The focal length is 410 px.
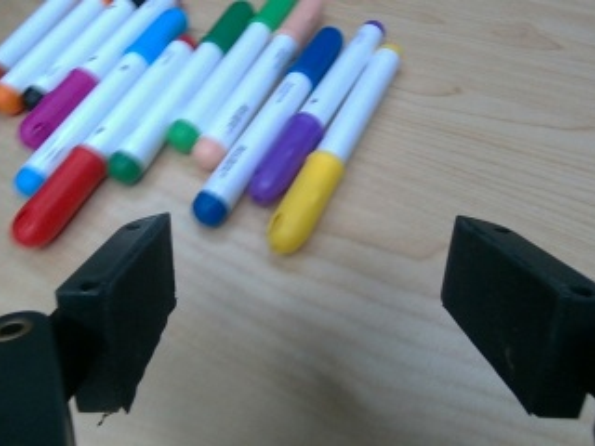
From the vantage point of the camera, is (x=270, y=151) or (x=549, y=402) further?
(x=270, y=151)

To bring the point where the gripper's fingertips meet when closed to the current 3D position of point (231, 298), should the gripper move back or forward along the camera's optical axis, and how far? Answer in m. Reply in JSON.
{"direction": "forward", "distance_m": 0.039}

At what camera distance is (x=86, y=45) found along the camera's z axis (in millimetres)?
205

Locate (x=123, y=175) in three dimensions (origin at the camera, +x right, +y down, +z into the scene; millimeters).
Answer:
(-75, -20, 169)

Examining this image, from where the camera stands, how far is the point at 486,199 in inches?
7.23

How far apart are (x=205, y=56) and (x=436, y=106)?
0.12 m

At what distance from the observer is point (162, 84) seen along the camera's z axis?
19.3cm

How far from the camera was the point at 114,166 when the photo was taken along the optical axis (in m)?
0.17

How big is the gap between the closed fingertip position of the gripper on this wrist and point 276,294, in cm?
4.7

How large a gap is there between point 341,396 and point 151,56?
0.18 metres

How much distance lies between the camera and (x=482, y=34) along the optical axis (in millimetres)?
248

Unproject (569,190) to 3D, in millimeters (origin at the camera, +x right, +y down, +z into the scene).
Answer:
(121, -15, 189)

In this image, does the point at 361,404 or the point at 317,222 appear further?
the point at 317,222

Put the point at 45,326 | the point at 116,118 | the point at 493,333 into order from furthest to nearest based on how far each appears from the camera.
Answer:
1. the point at 116,118
2. the point at 493,333
3. the point at 45,326

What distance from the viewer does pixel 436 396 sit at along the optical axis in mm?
139

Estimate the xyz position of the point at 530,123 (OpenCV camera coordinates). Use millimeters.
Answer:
(116, -50, 210)

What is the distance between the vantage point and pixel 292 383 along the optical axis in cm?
13.8

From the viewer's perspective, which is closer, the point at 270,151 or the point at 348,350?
the point at 348,350

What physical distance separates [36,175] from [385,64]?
0.567 ft

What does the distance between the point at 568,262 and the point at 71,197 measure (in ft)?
0.66

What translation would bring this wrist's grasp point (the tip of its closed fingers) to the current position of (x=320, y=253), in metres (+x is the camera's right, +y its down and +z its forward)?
(0.008, 0.006, 0.051)

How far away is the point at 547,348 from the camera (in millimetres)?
70

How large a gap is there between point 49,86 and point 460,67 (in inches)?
8.52

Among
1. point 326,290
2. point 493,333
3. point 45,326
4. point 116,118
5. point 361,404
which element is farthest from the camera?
point 116,118

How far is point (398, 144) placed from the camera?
0.20 metres

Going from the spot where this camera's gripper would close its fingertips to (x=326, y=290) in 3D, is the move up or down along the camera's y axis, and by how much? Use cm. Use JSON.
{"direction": "down", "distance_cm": 2.0}

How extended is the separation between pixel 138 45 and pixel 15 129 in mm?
75
